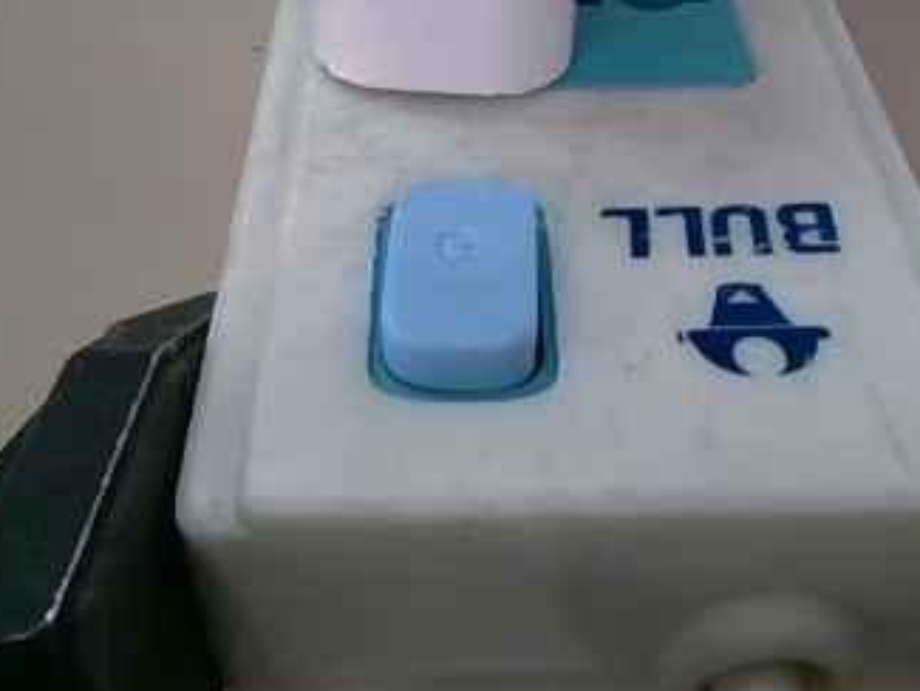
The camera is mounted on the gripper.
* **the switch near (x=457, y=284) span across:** 0.4 in
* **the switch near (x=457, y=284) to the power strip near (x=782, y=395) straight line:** 0.9 in
